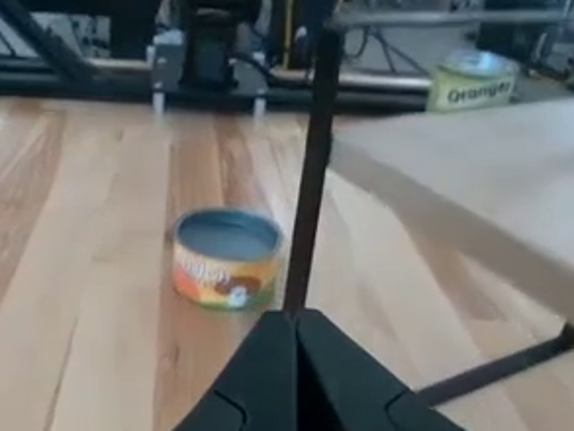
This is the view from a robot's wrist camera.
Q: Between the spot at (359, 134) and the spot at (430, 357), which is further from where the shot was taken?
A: the spot at (430, 357)
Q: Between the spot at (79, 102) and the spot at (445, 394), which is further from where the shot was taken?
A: the spot at (79, 102)
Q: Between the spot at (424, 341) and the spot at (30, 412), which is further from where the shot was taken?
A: the spot at (424, 341)
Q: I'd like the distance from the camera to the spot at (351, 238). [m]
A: 0.456m
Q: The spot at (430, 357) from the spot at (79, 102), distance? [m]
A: 0.474m
